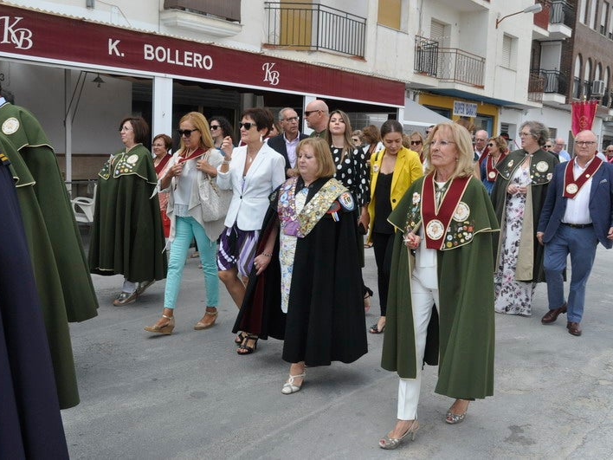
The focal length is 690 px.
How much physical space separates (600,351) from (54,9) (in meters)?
10.9

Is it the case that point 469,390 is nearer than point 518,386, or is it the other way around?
point 469,390

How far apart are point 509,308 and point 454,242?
3.80 m

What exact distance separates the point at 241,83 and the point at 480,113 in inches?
710

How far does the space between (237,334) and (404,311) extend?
234cm

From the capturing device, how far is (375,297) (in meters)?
7.96

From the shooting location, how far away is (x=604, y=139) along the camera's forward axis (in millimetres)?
45700

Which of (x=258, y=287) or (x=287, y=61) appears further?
(x=287, y=61)

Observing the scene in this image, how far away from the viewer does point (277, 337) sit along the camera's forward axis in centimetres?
528

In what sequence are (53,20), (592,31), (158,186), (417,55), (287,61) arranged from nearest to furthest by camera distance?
(158,186) → (53,20) → (287,61) → (417,55) → (592,31)

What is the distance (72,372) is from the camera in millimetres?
3116

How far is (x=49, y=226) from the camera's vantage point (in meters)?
4.34

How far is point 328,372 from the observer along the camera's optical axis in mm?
5300

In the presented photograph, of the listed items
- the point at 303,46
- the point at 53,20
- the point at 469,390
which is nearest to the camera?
the point at 469,390

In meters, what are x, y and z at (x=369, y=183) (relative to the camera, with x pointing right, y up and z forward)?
(0.60, 0.44, 6.55)

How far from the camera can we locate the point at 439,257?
407 centimetres

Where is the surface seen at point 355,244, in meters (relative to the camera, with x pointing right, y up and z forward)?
(0.34, -0.10, 4.83)

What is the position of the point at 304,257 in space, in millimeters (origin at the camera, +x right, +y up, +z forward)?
(-15, -189, 4711)

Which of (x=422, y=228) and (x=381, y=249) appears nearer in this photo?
(x=422, y=228)

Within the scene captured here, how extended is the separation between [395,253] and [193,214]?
247cm

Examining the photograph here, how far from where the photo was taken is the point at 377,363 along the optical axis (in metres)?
5.53

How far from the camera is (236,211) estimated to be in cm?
559

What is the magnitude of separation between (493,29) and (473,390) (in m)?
25.6
